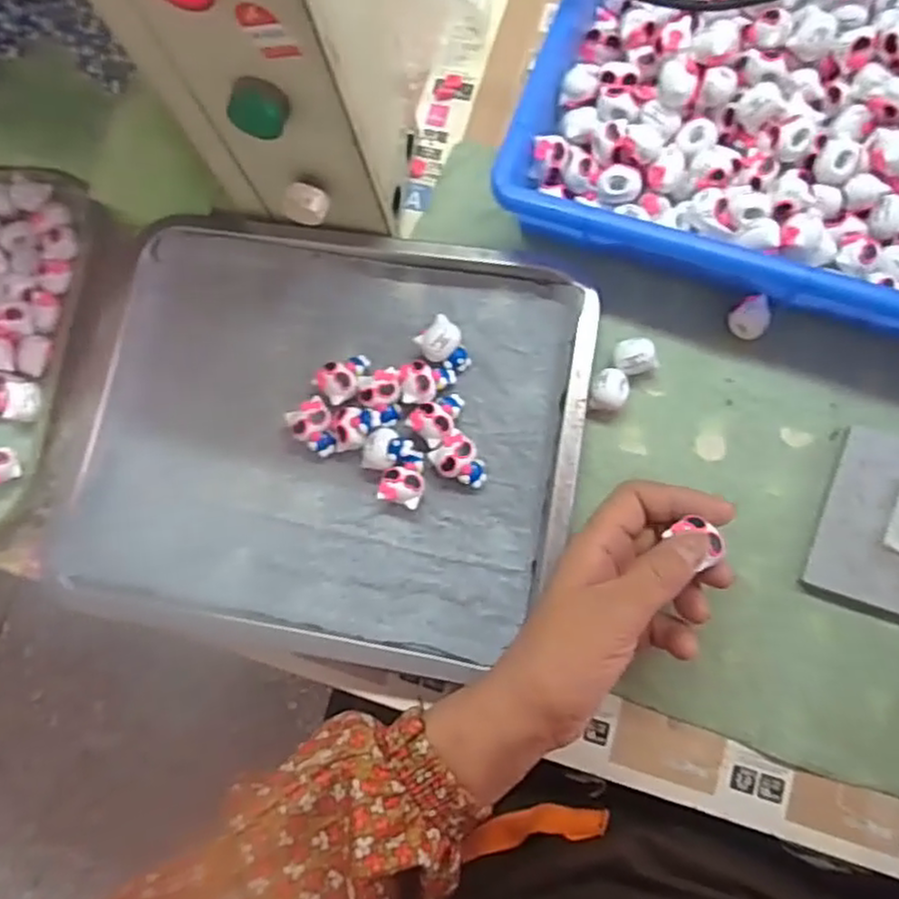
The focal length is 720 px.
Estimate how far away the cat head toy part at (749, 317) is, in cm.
43.4
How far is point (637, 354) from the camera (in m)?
0.426
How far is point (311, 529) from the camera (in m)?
0.430
